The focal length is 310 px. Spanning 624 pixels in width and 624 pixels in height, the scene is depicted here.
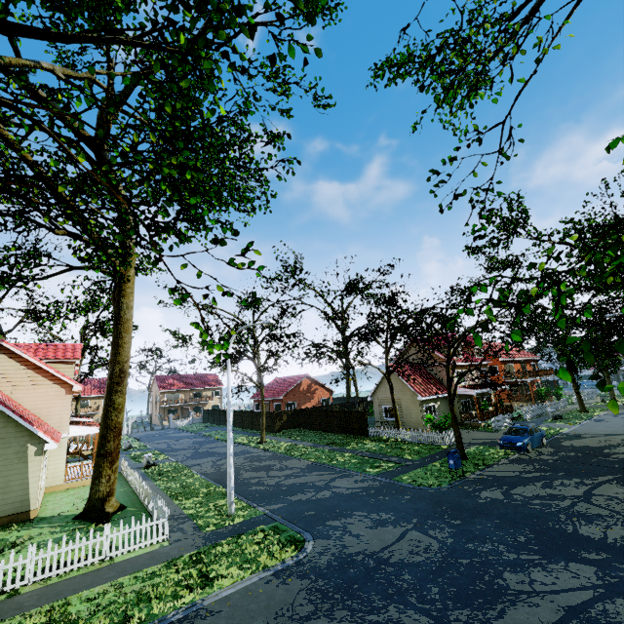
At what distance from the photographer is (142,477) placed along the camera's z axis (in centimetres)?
2173

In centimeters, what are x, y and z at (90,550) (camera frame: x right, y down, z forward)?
(-759, 815, 1067)

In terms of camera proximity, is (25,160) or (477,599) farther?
(25,160)

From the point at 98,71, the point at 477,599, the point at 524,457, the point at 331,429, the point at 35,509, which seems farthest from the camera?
the point at 331,429

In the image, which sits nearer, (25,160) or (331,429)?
(25,160)

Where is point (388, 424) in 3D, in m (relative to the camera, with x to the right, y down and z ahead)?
(7.95, 11.70, 32.41)

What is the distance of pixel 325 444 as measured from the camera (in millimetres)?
28047

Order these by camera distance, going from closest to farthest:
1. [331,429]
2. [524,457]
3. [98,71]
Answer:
[98,71]
[524,457]
[331,429]

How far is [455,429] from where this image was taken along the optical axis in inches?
792

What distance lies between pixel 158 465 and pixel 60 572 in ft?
53.2

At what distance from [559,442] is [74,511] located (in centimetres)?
3080

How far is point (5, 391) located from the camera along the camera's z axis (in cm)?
1916

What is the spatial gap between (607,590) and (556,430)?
23459 mm

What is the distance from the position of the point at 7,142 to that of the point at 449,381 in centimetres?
2463

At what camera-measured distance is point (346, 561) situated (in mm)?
9805

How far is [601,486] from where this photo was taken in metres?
14.1

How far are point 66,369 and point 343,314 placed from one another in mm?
36508

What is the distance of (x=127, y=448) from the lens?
111ft

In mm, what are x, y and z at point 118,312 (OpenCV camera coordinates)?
(-10032, 25, 16172)

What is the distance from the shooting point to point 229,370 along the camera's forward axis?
15359 millimetres

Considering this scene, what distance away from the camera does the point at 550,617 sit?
6977mm

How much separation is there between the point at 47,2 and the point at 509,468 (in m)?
25.7

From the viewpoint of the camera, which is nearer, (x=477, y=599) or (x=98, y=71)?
(x=477, y=599)
